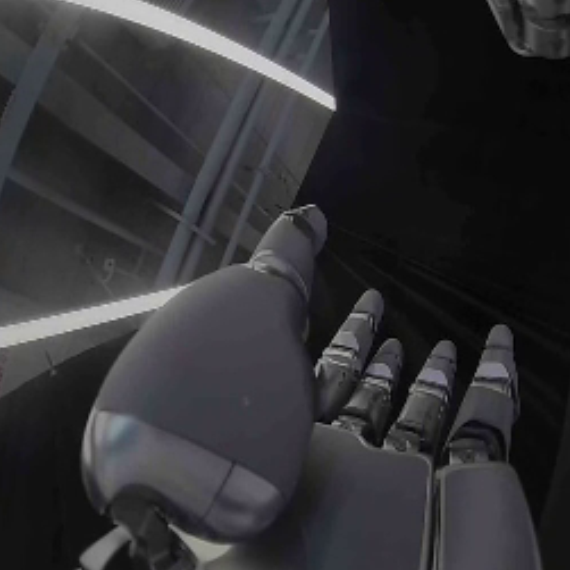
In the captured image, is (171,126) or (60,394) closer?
(60,394)

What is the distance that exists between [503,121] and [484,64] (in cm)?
22.2

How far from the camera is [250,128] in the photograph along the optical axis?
2555 millimetres

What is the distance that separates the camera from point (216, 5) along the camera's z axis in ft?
7.05

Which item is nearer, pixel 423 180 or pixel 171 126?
pixel 423 180

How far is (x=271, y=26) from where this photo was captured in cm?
238.9

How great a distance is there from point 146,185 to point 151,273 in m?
0.70

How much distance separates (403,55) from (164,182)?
207.9 centimetres

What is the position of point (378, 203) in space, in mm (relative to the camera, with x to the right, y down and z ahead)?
(439, -301, 1377)

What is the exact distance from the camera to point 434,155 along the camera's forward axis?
1301 mm

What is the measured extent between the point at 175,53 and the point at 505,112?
2.35m

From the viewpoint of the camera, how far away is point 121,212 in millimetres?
2348

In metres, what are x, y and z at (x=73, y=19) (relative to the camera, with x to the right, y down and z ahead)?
(-1.288, -1.264, 1.292)

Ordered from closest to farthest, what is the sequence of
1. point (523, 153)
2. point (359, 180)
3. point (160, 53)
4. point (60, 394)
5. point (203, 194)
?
point (60, 394) < point (523, 153) < point (359, 180) < point (160, 53) < point (203, 194)

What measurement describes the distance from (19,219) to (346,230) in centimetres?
227.7

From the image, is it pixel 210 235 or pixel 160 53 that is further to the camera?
pixel 210 235

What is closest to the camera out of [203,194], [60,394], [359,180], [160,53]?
[60,394]

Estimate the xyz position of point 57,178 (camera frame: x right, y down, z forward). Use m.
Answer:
(-1.708, -0.603, 1.852)

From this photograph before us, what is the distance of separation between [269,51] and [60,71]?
1768mm

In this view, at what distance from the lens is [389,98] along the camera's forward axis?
4.749 ft

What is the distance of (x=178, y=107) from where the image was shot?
233.4 centimetres

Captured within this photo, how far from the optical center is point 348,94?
1.61 m

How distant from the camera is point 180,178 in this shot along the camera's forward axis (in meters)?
2.60
